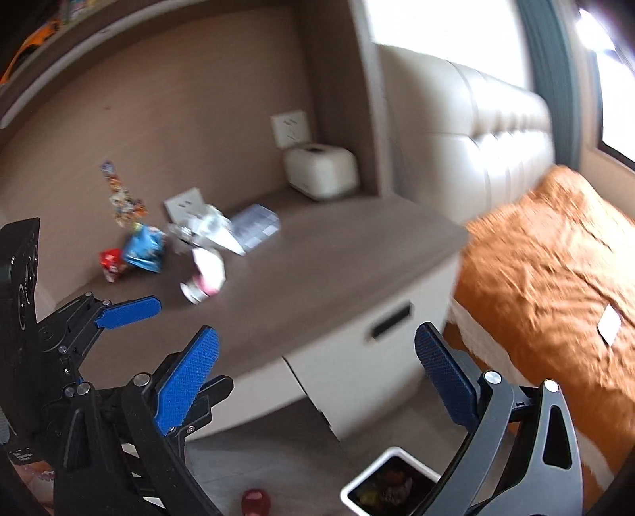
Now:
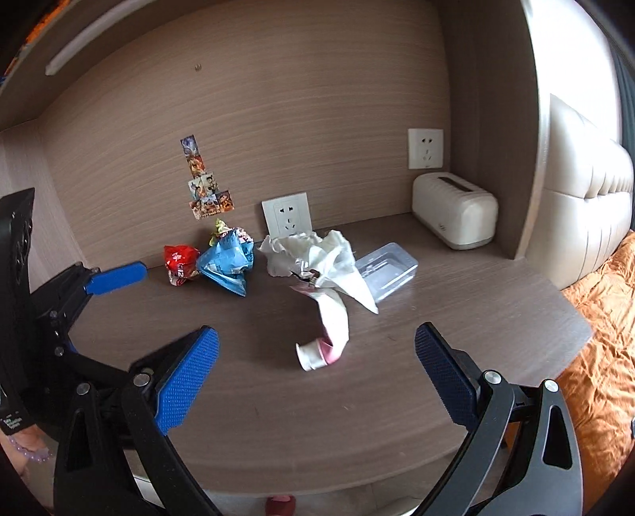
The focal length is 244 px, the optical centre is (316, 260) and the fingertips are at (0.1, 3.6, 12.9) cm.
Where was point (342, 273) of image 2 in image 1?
[214, 232]
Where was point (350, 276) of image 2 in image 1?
[219, 232]
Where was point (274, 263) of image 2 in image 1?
[176, 243]
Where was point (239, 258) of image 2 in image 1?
[151, 244]
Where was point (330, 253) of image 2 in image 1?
[204, 220]
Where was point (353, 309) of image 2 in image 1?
[230, 258]
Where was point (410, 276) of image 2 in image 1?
[274, 226]
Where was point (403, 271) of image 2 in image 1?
[268, 224]
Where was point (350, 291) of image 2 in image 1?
[223, 244]
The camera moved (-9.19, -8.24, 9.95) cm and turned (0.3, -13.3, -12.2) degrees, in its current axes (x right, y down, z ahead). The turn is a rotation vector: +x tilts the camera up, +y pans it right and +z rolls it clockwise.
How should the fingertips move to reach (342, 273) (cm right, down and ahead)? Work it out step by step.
Same point in image 1: (214, 232)
Lens distortion: too large to triangulate
Estimated depth ≈ 28.1 cm
Right of the camera = (x - centre x) × depth / focal length = (342 - 316) × 28.1 / 244 = 3.0 cm
Down from the camera = (y - centre y) × depth / focal length = (273 - 260) × 28.1 / 244 = 1.5 cm
From the fingertips = (right, down, depth) - fingertips = (3.0, 1.5, 28.1) - (0.1, 3.6, 12.9) = (2.9, -2.1, 15.2) cm
Between the fingers? no
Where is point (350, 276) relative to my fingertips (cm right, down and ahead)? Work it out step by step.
Same point in image 1: (219, 232)
Lens distortion: too large to triangulate
Estimated depth ≈ 27.9 cm
Right of the camera = (x - centre x) × depth / focal length = (350 - 316) × 27.9 / 244 = 3.9 cm
Down from the camera = (y - centre y) × depth / focal length = (276 - 260) × 27.9 / 244 = 1.8 cm
From the fingertips = (right, down, depth) - fingertips = (3.9, 1.8, 27.9) - (0.1, 3.6, 12.9) = (3.8, -1.8, 15.0) cm
Between the fingers? no
